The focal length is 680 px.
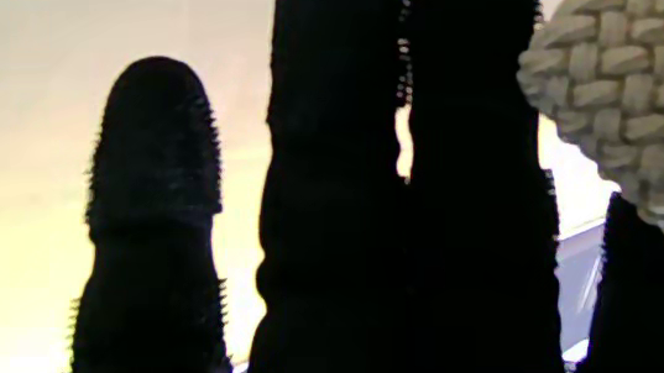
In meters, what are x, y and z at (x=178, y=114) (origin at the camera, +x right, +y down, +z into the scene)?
(-0.024, -0.012, 0.113)

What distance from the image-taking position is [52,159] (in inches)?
14.67

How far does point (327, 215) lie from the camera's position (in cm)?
9.1

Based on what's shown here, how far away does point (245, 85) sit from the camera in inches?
16.04

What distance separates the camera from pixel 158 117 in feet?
0.368

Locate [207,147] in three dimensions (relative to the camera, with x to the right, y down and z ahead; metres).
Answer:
(-0.020, -0.007, 0.116)

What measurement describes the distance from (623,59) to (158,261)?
0.252 ft

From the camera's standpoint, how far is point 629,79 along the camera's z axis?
8.3 cm

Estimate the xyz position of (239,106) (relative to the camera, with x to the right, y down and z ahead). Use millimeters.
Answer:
(-53, -49, 413)

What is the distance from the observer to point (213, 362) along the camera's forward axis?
4.36 inches

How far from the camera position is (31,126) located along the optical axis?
1.179ft

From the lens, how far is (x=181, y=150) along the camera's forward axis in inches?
4.46

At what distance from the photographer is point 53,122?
363mm
